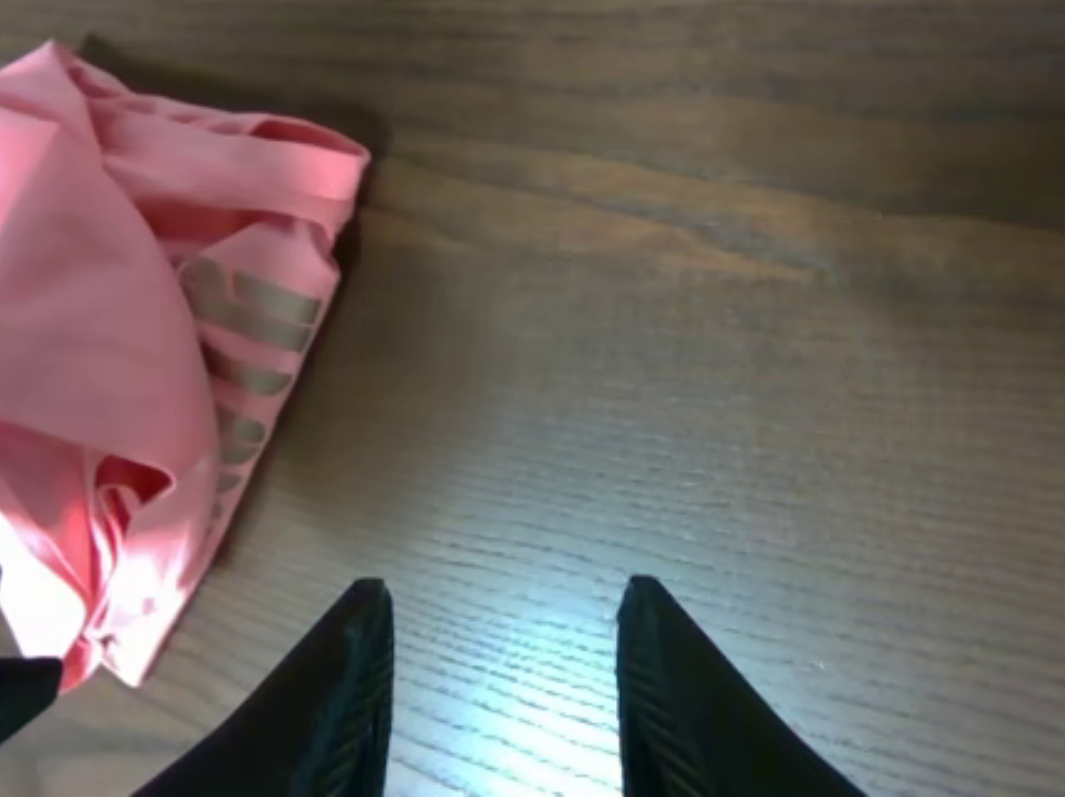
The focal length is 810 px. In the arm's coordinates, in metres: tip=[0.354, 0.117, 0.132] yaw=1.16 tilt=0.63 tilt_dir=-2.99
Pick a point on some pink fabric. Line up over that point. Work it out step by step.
Pink fabric: pixel (35, 362)
Spot straight below the gripper: (691, 516)
Error right in the image ≈ -0.168 m
Error up in the image ≈ 0.042 m
Image right, in the arm's axes = (cos(yaw), sin(yaw)) = (cos(1.16), sin(1.16)) = (0.399, 0.917)
Image up, in the arm's axes = (-sin(yaw), cos(yaw)) = (-0.917, 0.399)
Move = error right × image right + error up × image up = -0.168 × (0.399, 0.917) + 0.042 × (-0.917, 0.399) = (-0.106, -0.137) m
Goal = tip + move = (0.354, 0.117) + (-0.106, -0.137) = (0.248, -0.020) m
Length of the move = √((-0.106)² + (-0.137)²) = 0.173 m
Already lined up (within 0.02 m)? 0.173 ≥ 0.02, so no
